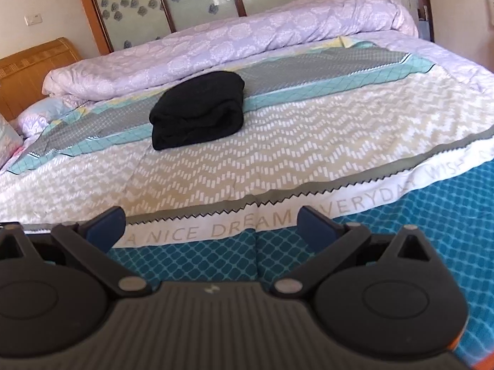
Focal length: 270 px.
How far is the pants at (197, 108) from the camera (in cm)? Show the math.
True size: about 16.8 cm
Edge pixels: (149, 118), (243, 100)
Size in the image = sqrt((243 - 149)^2 + (118 - 100)^2) = 96 px
Depth = focal length * true size / size in the image = 270 * 16.8 / 96 = 47.2 cm
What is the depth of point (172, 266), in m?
0.237
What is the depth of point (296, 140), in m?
0.381
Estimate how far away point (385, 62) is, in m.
0.531
